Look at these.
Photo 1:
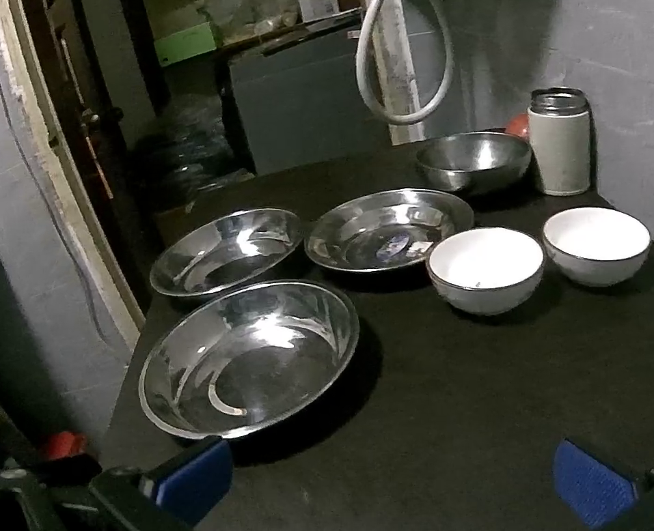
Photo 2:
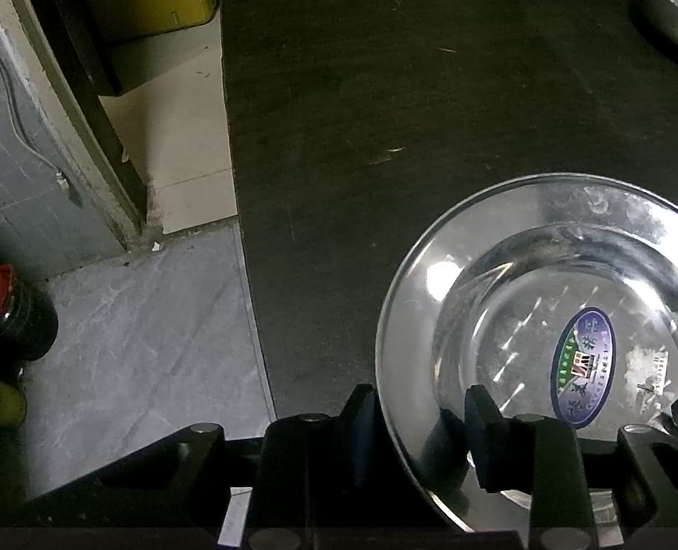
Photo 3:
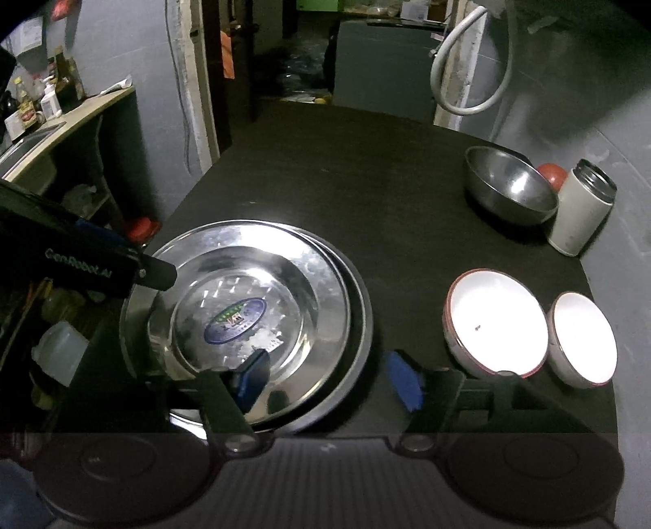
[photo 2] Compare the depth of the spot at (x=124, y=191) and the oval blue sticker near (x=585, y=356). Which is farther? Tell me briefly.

The more distant is the spot at (x=124, y=191).

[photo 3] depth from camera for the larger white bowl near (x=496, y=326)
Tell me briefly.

Approximately 21.1 centimetres.

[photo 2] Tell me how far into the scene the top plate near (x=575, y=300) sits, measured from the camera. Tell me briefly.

Close to 18.3 centimetres.

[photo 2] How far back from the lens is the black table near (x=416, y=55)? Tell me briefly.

I'd say 29.3 centimetres.

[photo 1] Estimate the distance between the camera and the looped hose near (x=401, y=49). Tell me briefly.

About 90.6 centimetres.

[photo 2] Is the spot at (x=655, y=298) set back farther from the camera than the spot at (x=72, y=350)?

no

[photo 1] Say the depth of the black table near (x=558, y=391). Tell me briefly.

The depth is 28.5 centimetres.

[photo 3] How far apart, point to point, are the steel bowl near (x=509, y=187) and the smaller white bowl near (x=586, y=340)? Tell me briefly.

21.5 centimetres or so.

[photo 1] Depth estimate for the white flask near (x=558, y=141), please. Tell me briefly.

47.3 centimetres or so.

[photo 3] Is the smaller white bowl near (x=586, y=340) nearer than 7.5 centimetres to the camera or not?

no

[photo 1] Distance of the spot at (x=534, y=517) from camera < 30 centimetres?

yes

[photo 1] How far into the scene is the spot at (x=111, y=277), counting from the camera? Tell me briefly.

About 111.4 centimetres.

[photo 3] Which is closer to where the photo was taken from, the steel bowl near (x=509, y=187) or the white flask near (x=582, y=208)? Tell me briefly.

It looks like the white flask is nearer.

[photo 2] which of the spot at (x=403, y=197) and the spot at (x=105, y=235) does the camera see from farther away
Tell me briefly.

That's the spot at (x=105, y=235).

